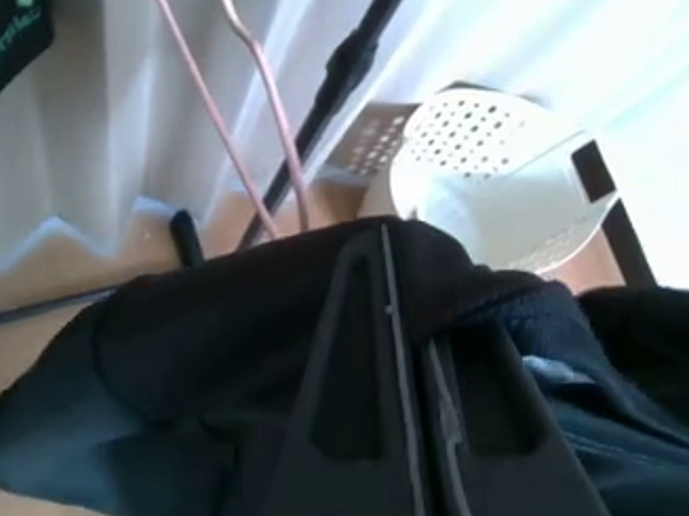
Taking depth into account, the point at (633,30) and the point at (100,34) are 3 ft apart.
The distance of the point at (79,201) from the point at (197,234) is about 1 ft.
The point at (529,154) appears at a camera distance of 5 ft.
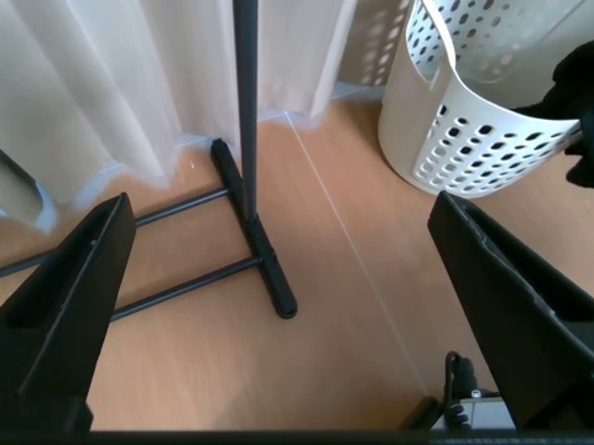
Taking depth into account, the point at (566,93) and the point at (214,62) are 2 ft apart.
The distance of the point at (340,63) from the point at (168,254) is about 2 ft.
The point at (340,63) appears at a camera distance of 3 ft.
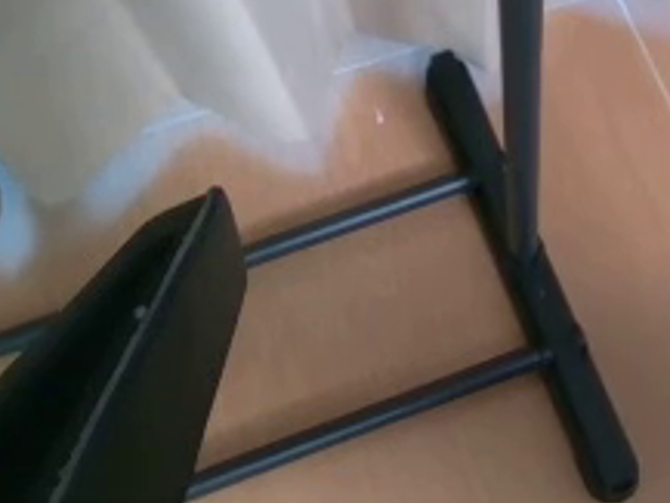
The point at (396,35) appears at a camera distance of 3 ft.
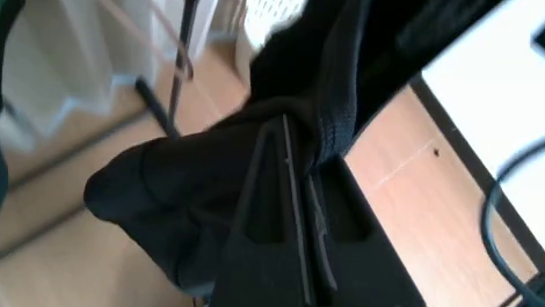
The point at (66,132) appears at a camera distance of 4 ft.
